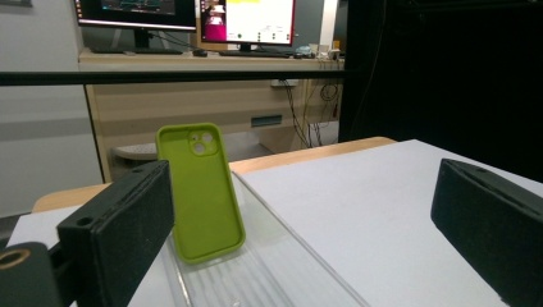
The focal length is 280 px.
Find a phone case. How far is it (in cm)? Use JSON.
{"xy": [200, 192], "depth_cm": 31.7}
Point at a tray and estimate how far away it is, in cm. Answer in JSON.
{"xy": [282, 269], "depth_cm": 29.5}
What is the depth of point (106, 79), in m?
0.955
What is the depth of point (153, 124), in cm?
140.5
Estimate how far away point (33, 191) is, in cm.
121.8
